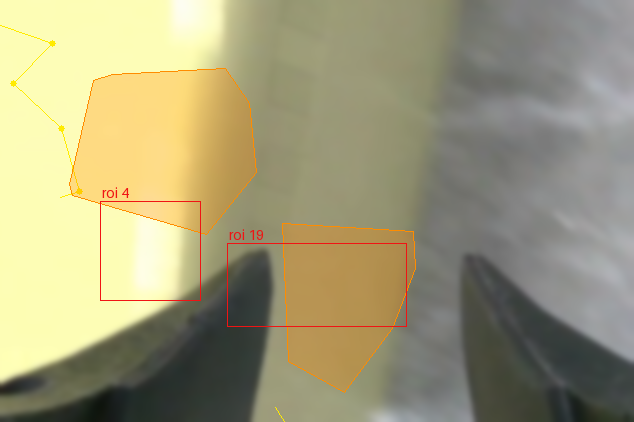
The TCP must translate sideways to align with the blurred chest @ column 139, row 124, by 6.9 centimetres to the left.
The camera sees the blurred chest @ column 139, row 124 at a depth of 19.5 centimetres.
